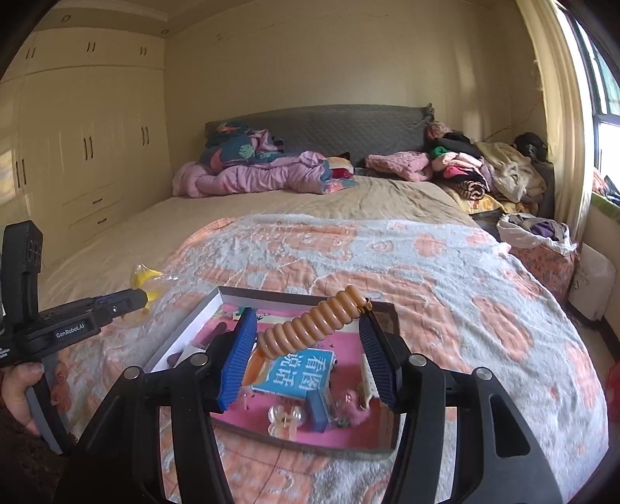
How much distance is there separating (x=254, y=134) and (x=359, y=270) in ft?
4.672

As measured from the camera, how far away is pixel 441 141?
4.587 ft

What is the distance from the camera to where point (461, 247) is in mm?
567

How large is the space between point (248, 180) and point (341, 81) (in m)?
1.407

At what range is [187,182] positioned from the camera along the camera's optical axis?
1464mm

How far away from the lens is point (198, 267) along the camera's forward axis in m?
0.552

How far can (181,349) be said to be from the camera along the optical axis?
0.300 m

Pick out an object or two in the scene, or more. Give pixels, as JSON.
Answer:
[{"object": "coiled band", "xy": [314, 323]}]

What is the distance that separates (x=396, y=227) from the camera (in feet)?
2.324

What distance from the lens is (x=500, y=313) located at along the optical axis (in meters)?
0.318

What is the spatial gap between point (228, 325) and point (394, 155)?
5.310 feet

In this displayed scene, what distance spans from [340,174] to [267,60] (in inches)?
60.86

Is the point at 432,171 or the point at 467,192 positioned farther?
the point at 432,171

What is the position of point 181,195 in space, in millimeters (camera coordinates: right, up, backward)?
(-950, 437, -1560)

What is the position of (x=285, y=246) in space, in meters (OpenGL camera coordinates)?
(-0.060, 0.021, -0.628)

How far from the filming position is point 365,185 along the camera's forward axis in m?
1.372

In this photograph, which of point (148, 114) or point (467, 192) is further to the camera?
point (148, 114)

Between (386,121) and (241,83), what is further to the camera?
(241,83)
